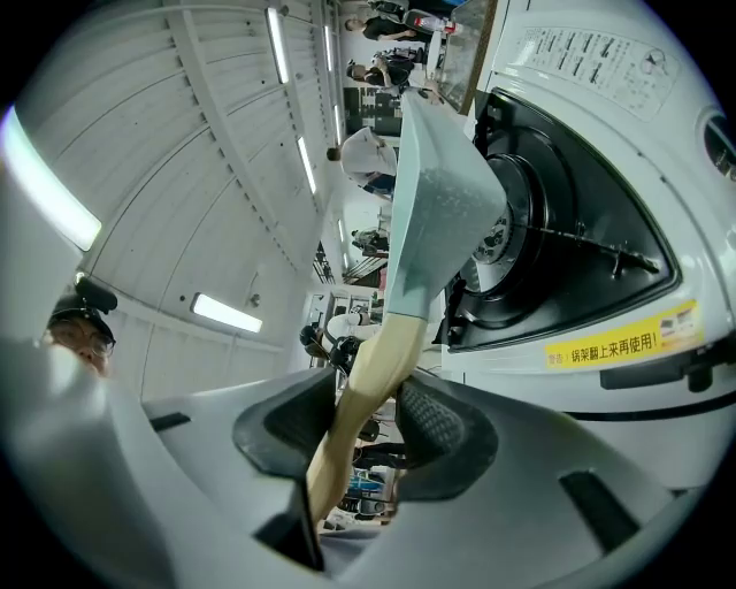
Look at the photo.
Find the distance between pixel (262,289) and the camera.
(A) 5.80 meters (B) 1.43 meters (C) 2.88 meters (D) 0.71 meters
C

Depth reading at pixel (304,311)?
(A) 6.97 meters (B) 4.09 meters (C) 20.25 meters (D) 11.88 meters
B

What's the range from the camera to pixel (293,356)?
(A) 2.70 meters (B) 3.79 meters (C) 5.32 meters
B

